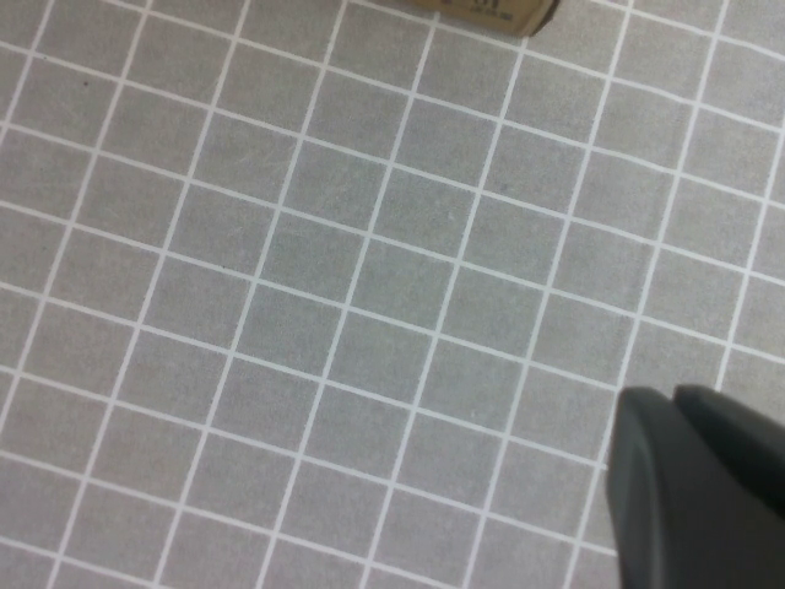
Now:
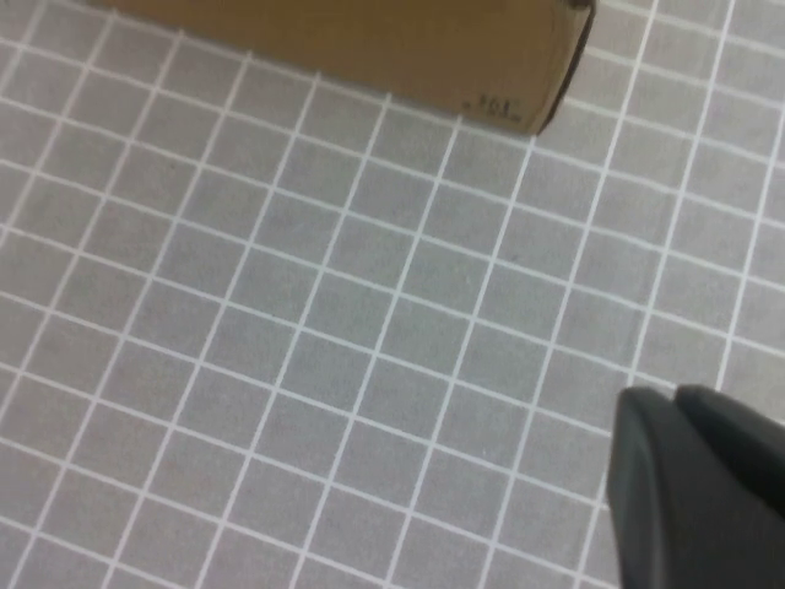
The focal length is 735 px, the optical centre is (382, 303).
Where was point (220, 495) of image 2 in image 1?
[175, 476]
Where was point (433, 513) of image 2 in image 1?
[418, 484]
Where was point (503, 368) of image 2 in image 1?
[493, 319]
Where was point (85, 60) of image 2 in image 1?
out of view
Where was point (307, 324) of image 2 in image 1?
[264, 275]
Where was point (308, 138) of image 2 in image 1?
[252, 43]
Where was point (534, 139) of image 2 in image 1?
[526, 40]
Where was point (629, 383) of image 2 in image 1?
[634, 331]
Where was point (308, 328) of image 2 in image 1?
[265, 280]
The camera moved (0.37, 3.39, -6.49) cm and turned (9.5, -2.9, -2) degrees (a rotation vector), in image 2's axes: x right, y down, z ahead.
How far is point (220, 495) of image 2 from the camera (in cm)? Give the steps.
In image 1: (175, 476)
Lens distortion: small
Corrected for the turn = (175, 476) rotated by (-9.5, 2.9, 2) degrees = (196, 601)
Disparity in y = 601 - 495 = 106 px
Pixels from centre = 601 - 303 = 298 px
Depth = (focal length × move down - pixels from centre × move ahead) / disparity = (735 × 3.39 - 298 × (-6.49)) / 106 = (2491.65 - (-1934.02)) / 106 = 4425.67 / 106 = 41.8 cm
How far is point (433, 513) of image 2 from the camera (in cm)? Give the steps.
In image 1: (418, 484)
Lens distortion: small
Corrected for the turn = (418, 484) rotated by (-9.5, 2.9, 2) degrees = (450, 623)
Disparity in y = 623 - 513 = 110 px
Pixels from centre = 623 - 303 = 320 px
Depth = (focal length × move down - pixels from centre × move ahead) / disparity = (735 × 3.39 - 320 × (-6.49)) / 110 = (2491.65 - (-2076.8)) / 110 = 4568.45 / 110 = 41.5 cm
